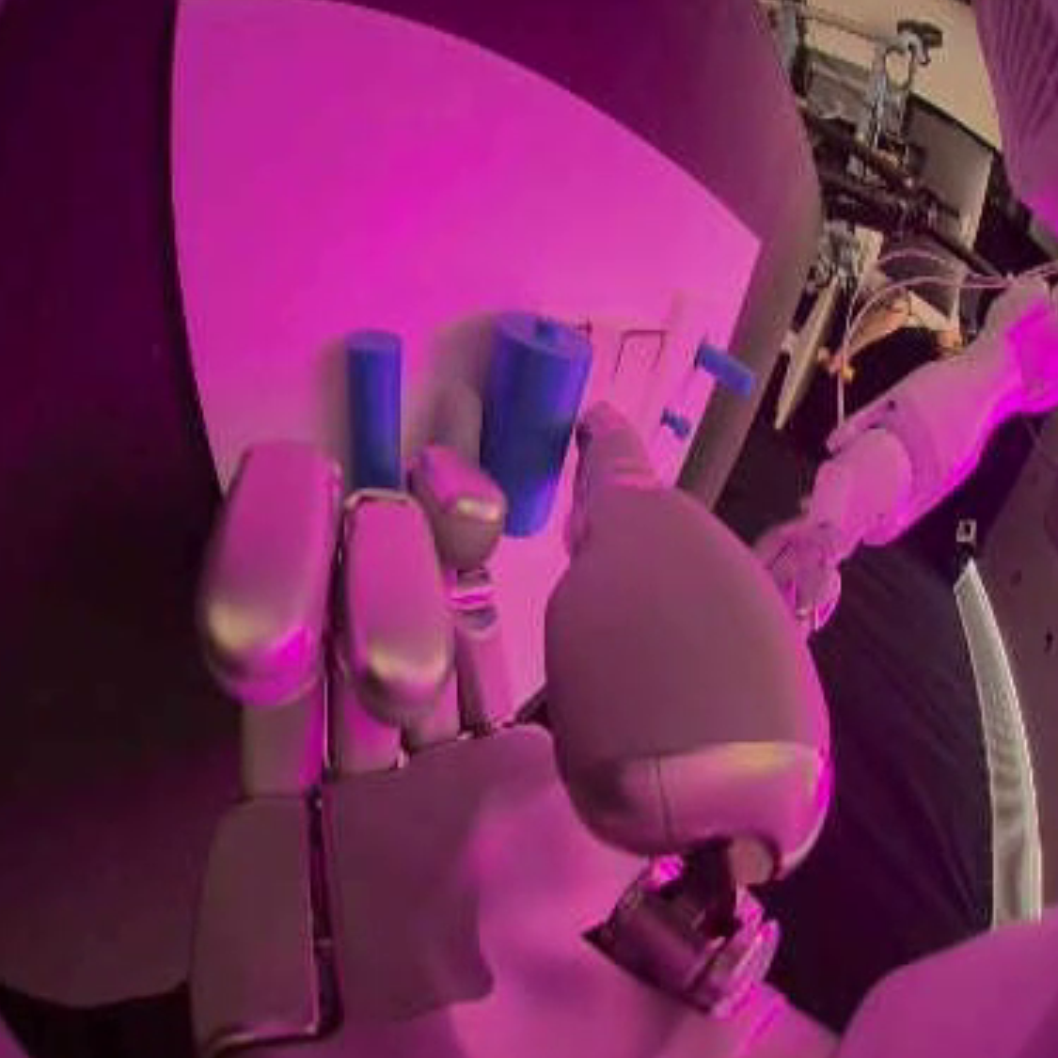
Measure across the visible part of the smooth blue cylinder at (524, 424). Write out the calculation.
Physical size ≈ 2.8 cm
Edges: (483, 418), (570, 432)
Size in pixels = √((570 − 483)² + (432 − 418)²) = 88 px
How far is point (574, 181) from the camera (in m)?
0.12
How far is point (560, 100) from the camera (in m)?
0.10
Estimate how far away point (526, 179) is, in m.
0.10
